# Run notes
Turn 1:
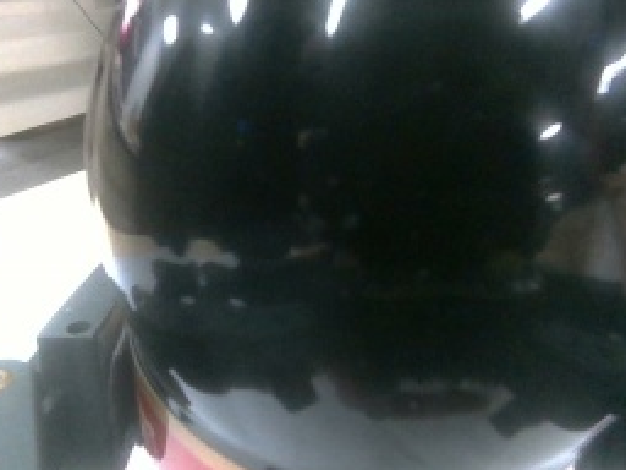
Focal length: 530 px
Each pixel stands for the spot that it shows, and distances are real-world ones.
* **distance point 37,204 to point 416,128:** 37.8 centimeters
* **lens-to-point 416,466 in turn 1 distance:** 6.2 centimeters
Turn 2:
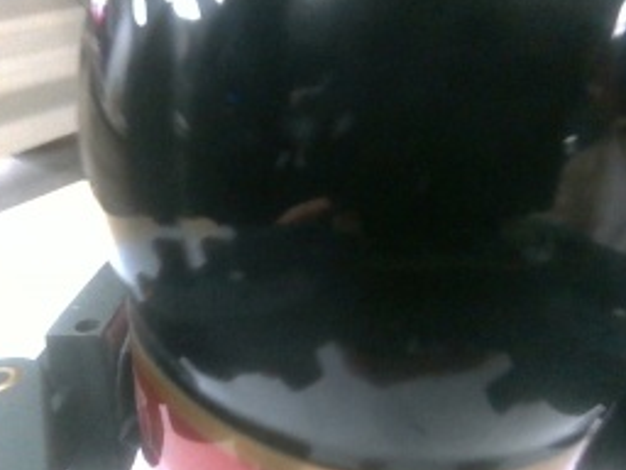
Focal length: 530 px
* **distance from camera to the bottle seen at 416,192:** 4.6 centimeters
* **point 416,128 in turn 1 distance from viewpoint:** 4.5 centimeters
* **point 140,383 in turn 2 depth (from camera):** 7.5 centimeters
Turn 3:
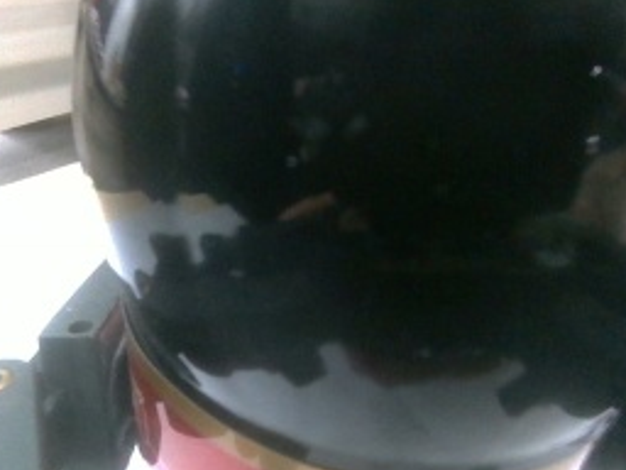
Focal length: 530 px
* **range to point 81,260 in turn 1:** 28.7 centimeters
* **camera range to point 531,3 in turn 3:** 4.1 centimeters
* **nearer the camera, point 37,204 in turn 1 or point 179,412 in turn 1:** Point 179,412 in turn 1
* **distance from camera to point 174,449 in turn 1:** 7.6 centimeters
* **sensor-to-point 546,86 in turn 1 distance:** 4.4 centimeters
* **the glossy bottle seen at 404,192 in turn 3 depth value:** 4.6 centimeters
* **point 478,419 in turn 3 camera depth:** 5.9 centimeters
